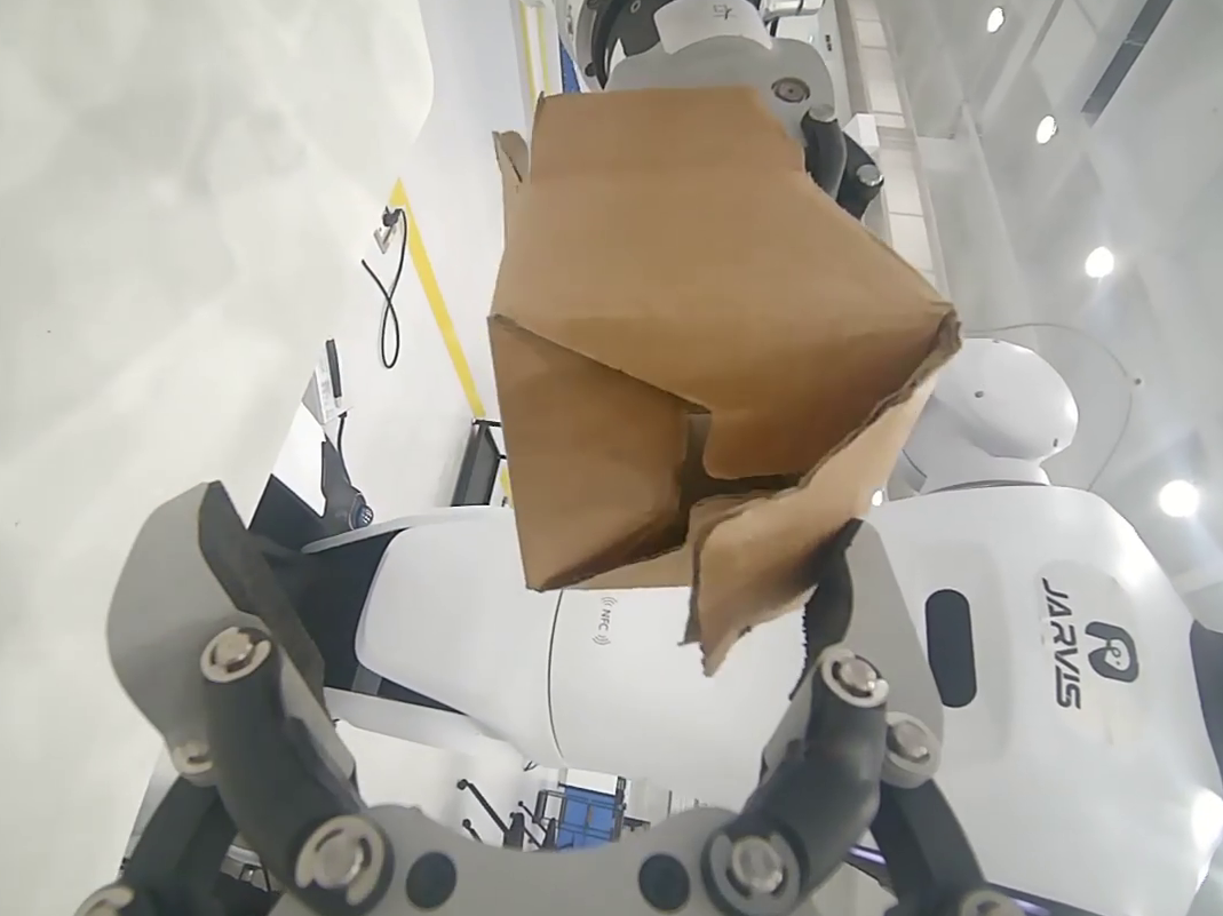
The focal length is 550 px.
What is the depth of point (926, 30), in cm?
490.2
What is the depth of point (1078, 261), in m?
3.71
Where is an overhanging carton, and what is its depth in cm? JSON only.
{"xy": [716, 358], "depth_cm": 9.1}
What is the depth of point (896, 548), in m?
0.36
